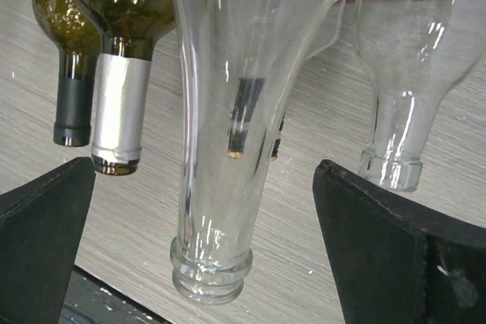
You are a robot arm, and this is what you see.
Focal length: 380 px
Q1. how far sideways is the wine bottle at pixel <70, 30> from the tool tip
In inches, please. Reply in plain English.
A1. The TCP must translate sideways to align with the wine bottle at pixel <70, 30>, by 3.8 in left.

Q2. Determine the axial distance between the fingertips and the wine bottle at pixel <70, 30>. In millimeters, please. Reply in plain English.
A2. Counting only the direction the gripper points, the wine bottle at pixel <70, 30> is ahead of the jaw tips by 148 mm.

